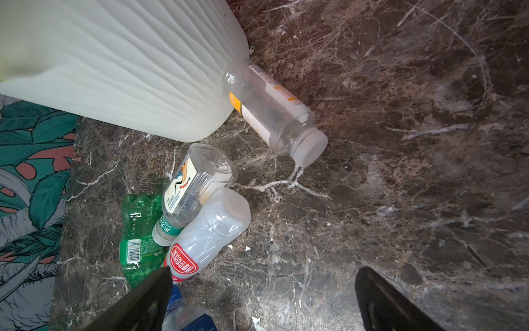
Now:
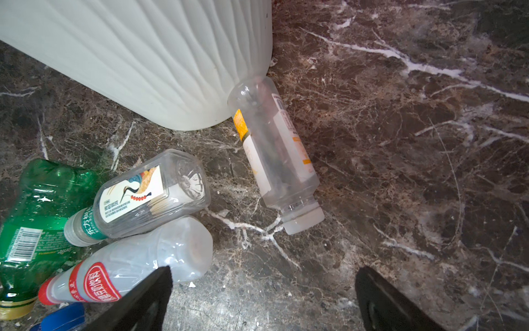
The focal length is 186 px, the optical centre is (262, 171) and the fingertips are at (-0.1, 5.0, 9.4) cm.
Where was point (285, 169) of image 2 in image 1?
[275, 112]
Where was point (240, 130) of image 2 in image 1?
[236, 106]
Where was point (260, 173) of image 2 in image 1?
[259, 128]
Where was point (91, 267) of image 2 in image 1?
[172, 248]
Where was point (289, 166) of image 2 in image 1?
[278, 108]
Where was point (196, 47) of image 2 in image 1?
[180, 58]
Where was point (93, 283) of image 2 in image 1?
[176, 259]
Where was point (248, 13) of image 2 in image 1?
[206, 19]
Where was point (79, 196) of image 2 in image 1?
[156, 214]
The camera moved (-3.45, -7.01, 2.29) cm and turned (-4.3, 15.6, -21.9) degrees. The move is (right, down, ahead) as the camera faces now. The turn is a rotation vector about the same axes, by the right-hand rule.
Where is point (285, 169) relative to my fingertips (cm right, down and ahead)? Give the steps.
Match in image 1: (275, 112)
Lens distortion: small
Without the rotation = (275, 112) rotated by (4.3, -15.6, 21.9) degrees = (249, 96)
Disparity in y = 96 − 169 = -73 px
Pixels from centre = 96 − 171 = -75 px
Depth = (focal length × move down − pixels from centre × move ahead) / disparity = (186 × (-7.01) − (-75) × 2.29) / (-73) = (-1303.86 − (-171.75)) / (-73) = -1132.11 / (-73) = 15.5 cm
Right of the camera = (x − centre x) × depth / focal length = (285 − 262) × 15.5 / 186 = 1.9 cm
Down from the camera = (y − centre y) × depth / focal length = (169 − 171) × 15.5 / 186 = -0.2 cm
From the fingertips = (right, down, depth) − fingertips = (1.9, -0.2, 15.5) − (-0.1, 5.0, 9.4) = (2.0, -5.2, 6.1) cm
Between the fingers? no
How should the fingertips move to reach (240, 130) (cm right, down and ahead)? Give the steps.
Match in image 1: (236, 106)
Lens distortion: small
Without the rotation = (236, 106) rotated by (4.3, -15.6, 21.9) degrees = (213, 70)
Disparity in y = 70 − 130 = -60 px
Pixels from centre = 70 − 171 = -101 px
Depth = (focal length × move down − pixels from centre × move ahead) / disparity = (186 × (-7.01) − (-101) × 2.29) / (-60) = (-1303.86 − (-231.29)) / (-60) = -1072.57 / (-60) = 17.9 cm
Right of the camera ≈ -2.1 cm
Down from the camera ≈ -3.7 cm
From the fingertips = (right, down, depth) − fingertips = (-2.1, -3.7, 17.9) − (-0.1, 5.0, 9.4) = (-2.0, -8.7, 8.5) cm
Between the fingers? no
